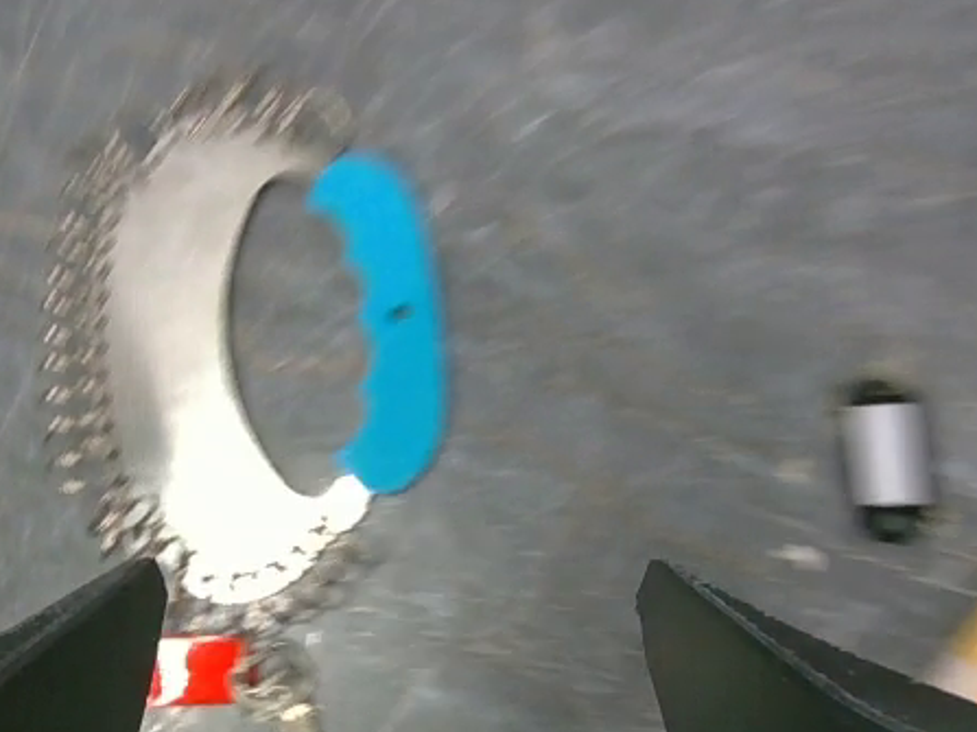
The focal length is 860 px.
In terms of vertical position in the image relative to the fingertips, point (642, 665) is further down.
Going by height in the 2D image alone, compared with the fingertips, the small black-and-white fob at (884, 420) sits higher.
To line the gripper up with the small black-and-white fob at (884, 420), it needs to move 0.14 m right.
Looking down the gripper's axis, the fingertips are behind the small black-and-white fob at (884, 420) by 0.09 m.
